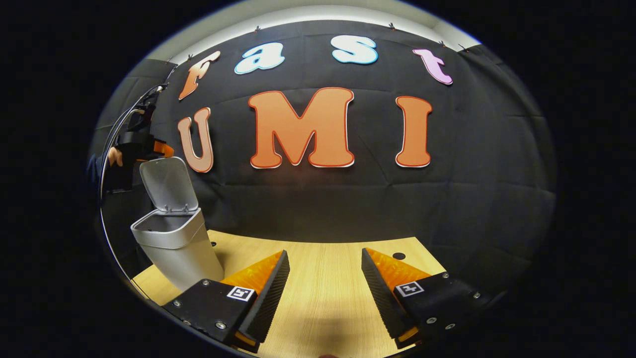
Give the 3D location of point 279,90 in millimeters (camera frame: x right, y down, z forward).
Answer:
(-135, -365, 452)

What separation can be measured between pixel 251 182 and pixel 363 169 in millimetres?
406

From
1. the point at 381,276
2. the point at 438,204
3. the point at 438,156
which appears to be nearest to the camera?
the point at 381,276

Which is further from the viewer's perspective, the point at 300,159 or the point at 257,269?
the point at 300,159

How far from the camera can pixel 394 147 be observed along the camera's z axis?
1.600ft

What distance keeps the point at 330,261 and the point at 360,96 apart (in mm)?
662

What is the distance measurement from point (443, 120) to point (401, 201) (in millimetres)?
417

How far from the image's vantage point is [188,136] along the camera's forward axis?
509 mm

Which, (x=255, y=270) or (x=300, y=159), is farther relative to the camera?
(x=300, y=159)

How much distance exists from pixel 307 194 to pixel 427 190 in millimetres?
470

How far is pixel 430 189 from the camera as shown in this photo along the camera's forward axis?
0.524 meters

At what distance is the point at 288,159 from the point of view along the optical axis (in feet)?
1.703

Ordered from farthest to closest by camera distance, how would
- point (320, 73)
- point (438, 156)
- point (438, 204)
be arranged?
1. point (438, 204)
2. point (438, 156)
3. point (320, 73)

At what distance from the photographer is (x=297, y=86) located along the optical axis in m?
0.447

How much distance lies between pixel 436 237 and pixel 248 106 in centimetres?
106.5

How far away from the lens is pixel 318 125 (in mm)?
474

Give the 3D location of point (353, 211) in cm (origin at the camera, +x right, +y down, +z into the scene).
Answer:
(12.9, 11.8, 57.3)

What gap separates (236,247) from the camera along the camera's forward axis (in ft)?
1.849

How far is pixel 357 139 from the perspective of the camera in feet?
1.600

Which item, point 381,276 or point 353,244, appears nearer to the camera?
point 381,276

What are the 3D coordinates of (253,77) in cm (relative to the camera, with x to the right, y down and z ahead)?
(-25.2, -46.0, 44.5)

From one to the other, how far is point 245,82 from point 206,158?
38.4 centimetres

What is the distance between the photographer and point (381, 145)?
489mm
